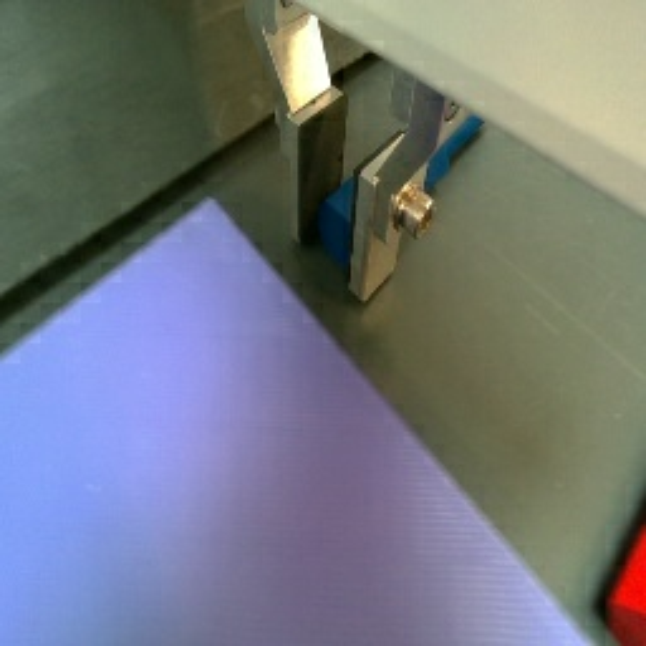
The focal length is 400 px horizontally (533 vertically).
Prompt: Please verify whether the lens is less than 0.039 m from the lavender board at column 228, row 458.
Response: nope

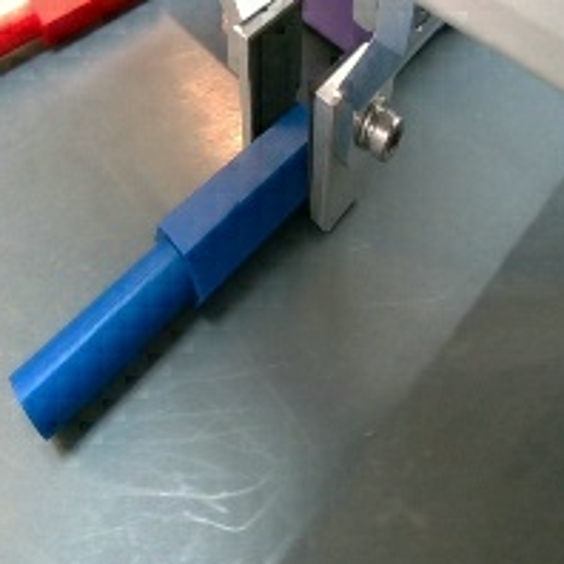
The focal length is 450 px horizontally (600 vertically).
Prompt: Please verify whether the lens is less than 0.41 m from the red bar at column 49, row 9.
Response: yep

